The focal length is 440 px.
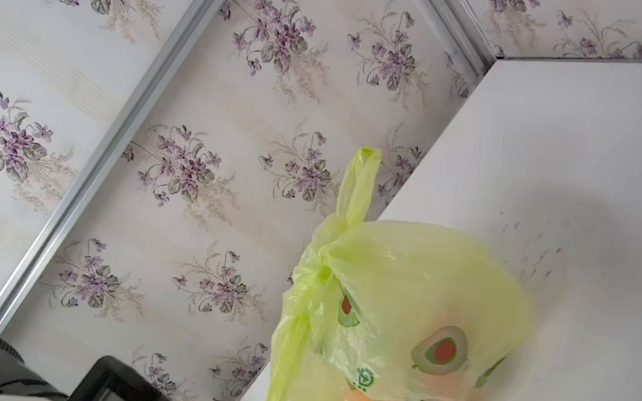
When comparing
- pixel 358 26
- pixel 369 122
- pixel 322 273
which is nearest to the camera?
pixel 322 273

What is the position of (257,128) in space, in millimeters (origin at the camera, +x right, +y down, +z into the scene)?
(-100, -99, 698)

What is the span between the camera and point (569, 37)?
668mm

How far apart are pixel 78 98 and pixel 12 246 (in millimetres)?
215

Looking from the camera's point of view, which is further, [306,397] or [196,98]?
[196,98]

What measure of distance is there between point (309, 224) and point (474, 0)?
399mm

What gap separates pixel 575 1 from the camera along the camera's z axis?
24.44 inches

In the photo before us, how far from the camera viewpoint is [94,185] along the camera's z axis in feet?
1.897

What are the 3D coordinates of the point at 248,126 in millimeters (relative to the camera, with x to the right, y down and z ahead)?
(-113, -101, 691)

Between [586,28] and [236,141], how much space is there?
1.568 ft

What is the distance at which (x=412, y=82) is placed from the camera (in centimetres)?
79.3

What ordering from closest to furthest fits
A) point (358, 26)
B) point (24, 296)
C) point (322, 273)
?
point (322, 273) → point (24, 296) → point (358, 26)

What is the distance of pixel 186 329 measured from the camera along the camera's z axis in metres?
0.724

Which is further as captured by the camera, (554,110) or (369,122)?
(369,122)

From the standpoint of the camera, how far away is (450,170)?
69.6 cm

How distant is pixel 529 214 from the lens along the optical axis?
21.88 inches

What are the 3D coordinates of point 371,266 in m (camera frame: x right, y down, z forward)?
(0.044, 0.058, 0.406)

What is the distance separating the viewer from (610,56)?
0.644 m

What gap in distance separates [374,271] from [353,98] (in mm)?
409

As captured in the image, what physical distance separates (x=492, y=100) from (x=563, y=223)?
262mm

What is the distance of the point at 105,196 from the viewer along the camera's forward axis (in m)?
0.620

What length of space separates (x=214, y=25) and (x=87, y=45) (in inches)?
6.61
